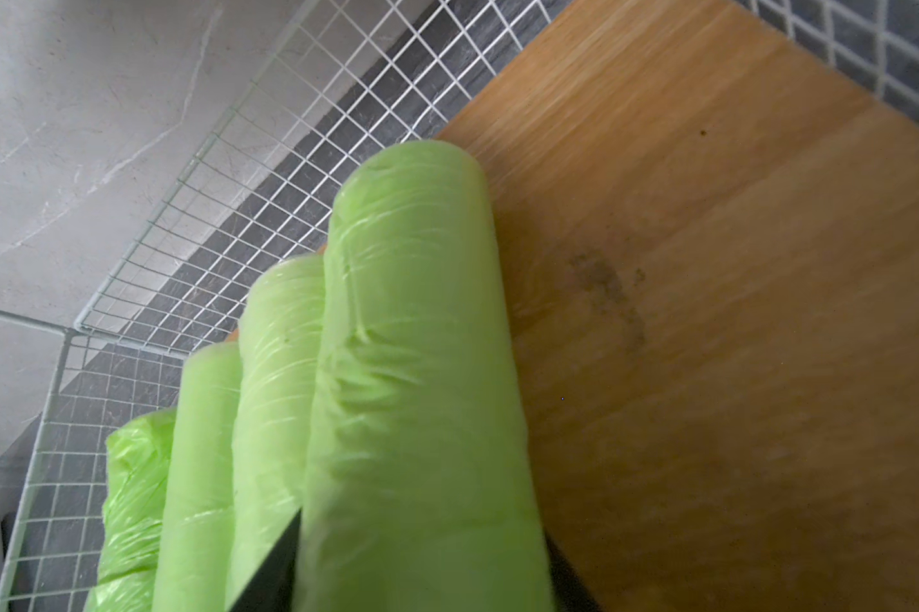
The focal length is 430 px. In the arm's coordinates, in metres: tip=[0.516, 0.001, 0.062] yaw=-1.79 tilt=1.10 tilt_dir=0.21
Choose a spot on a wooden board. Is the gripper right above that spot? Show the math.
Wooden board: at (782, 291)
Where the gripper would land: (499, 523)
Gap right in the picture ~ 0.076 m
Gap up in the picture ~ 0.042 m
Picture right, in the arm's axes = (cos(yaw), sin(yaw)) = (cos(-1.79), sin(-1.79)) = (-0.217, -0.976)
Picture up, in the arm's axes = (-sin(yaw), cos(yaw)) = (0.976, -0.217)
Move = gap right * picture right + gap up * picture up = 0.076 * (-0.217, -0.976) + 0.042 * (0.976, -0.217) = (0.025, -0.083) m
Goal = tip + move = (0.516, 0.001) + (0.025, -0.083) = (0.541, -0.082) m
Distance to move = sqrt(0.025**2 + (-0.083)**2) = 0.087 m
Lined up (within 0.02 m)? 0.087 >= 0.02, so no
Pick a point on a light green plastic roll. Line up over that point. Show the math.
Light green plastic roll: at (422, 564)
Where the gripper would land: (499, 523)
Gap right in the picture ~ 0.019 m, ignoring height (the point only appears left of the landing spot because of the viewpoint)
Gap up in the picture ~ -0.004 m
Picture right, in the arm's axes = (cos(yaw), sin(yaw)) = (cos(-1.79), sin(-1.79)) = (-0.217, -0.976)
Picture up, in the arm's axes = (-sin(yaw), cos(yaw)) = (0.976, -0.217)
Move = gap right * picture right + gap up * picture up = 0.019 * (-0.217, -0.976) + (-0.004) * (0.976, -0.217) = (-0.008, -0.018) m
Goal = tip + move = (0.516, 0.001) + (-0.008, -0.018) = (0.508, -0.017) m
Distance to move = sqrt((-0.008)**2 + (-0.018)**2) = 0.01970 m
Lined up before moving (within 0.02 m)? 0.01970 < 0.02, so yes
